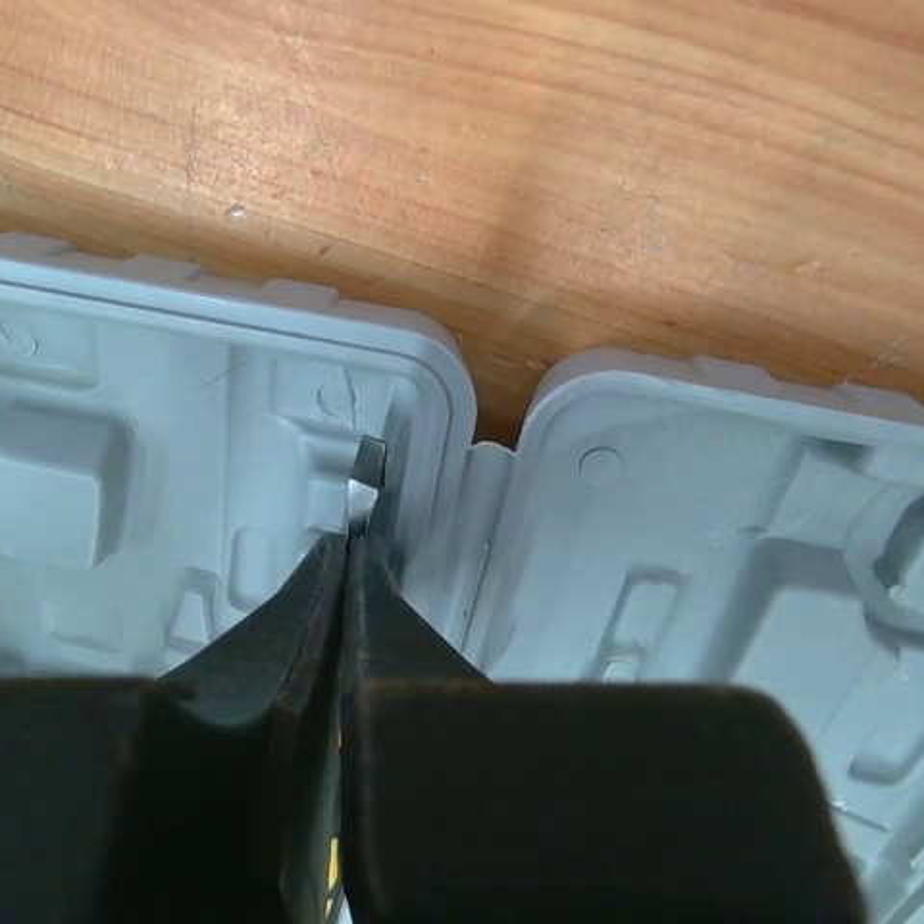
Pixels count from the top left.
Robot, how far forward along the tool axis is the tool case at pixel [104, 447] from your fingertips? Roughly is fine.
2 cm
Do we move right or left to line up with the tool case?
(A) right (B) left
(B) left
